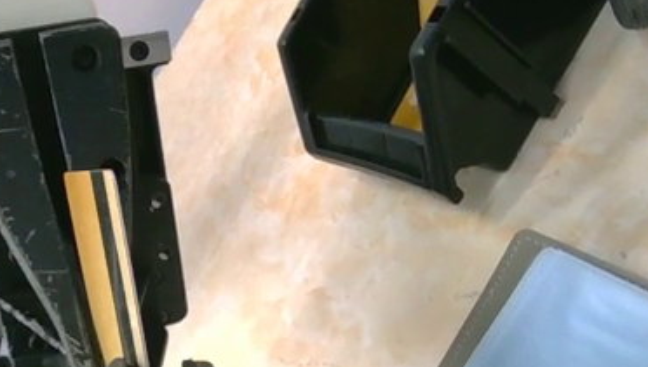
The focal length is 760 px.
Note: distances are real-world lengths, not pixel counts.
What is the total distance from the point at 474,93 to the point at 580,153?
0.050 m

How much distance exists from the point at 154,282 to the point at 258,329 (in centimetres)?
20.7

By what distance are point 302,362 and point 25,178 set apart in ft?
0.764

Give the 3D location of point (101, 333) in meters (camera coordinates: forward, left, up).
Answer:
(0.181, 0.056, -0.037)

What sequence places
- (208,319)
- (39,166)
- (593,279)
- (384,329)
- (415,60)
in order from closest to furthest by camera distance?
(39,166) → (593,279) → (415,60) → (384,329) → (208,319)

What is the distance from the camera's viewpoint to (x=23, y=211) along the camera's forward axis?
0.189 meters

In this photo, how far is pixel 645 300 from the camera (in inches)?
9.92

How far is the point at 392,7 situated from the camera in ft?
1.401

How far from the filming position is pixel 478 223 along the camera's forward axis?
0.354 meters

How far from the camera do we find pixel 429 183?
1.106 ft

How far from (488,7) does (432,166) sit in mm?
65

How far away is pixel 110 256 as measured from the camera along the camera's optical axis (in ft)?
0.611

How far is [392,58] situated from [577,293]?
20.7 cm

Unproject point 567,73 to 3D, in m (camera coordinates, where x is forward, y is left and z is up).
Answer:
(0.360, -0.103, 0.046)

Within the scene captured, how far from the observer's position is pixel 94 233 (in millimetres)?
189

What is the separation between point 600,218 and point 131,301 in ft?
0.649

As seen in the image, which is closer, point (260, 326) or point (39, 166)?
point (39, 166)

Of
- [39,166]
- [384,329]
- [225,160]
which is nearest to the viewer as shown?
[39,166]

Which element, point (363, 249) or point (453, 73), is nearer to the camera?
point (453, 73)

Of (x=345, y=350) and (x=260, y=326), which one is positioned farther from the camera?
(x=260, y=326)

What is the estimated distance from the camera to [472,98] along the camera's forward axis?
1.083 feet

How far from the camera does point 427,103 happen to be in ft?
1.047

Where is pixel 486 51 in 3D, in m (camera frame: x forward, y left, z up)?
(0.325, -0.062, 0.052)
